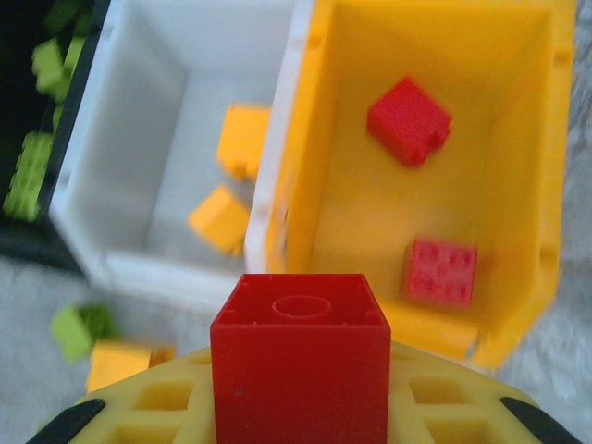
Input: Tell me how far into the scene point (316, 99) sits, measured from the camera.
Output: 17.9 cm, roughly.
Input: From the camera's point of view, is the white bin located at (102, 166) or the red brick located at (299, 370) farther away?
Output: That's the white bin.
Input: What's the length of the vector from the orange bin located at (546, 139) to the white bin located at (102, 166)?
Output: I get 22.6 cm.
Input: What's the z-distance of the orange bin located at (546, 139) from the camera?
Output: Depth: 15.3 cm.
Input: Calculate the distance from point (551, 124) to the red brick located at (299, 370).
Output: Just about 16.2 cm.
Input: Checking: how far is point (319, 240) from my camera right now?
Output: The depth is 23.7 cm.
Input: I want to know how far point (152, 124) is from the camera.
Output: Looks like 24.5 cm.
